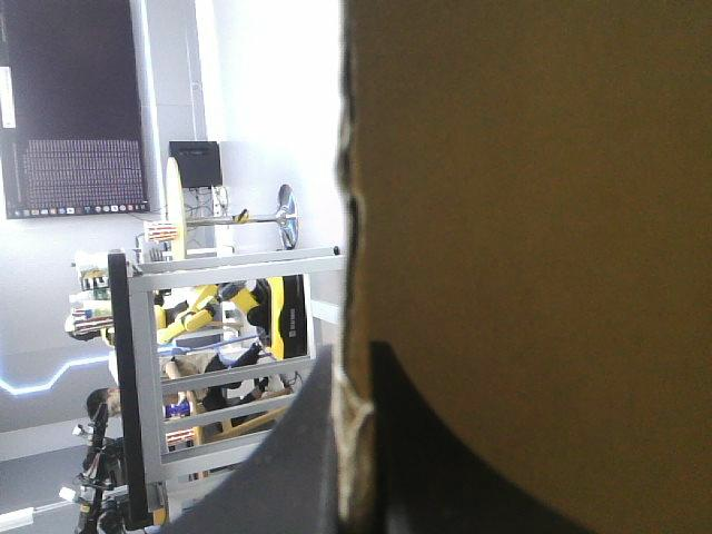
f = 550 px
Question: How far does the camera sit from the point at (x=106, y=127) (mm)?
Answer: 5646 mm

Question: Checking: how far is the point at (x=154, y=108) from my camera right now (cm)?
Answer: 580.3 cm

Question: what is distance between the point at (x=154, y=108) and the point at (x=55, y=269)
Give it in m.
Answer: 1.931 m

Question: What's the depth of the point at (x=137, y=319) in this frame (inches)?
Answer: 76.8 in

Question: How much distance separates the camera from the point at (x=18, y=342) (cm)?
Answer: 553.9 cm

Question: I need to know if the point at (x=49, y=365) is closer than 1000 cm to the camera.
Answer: yes

